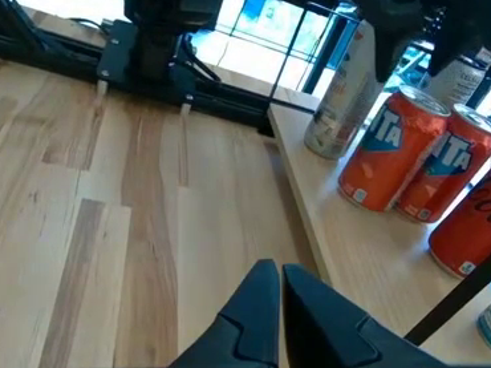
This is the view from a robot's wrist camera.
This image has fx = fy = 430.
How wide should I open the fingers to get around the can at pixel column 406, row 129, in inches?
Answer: ~2.5 in.
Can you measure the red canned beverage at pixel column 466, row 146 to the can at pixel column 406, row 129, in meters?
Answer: ~0.066 m.
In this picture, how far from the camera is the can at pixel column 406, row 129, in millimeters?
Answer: ~403 mm.
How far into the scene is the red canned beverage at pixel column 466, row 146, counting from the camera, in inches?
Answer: ~16.4 in.
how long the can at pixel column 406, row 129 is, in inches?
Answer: ~4.9 in.
